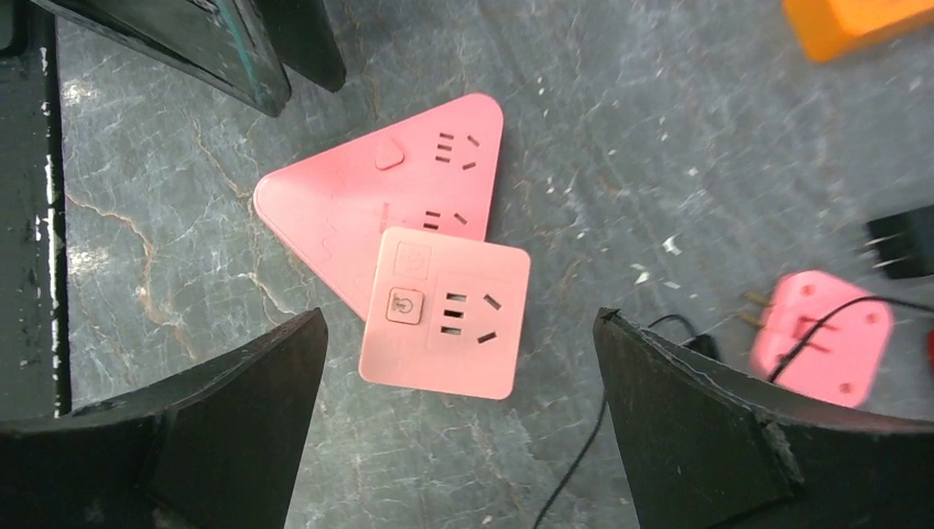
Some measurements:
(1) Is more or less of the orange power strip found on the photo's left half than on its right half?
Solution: Less.
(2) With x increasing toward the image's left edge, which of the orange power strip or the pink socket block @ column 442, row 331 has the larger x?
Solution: The pink socket block.
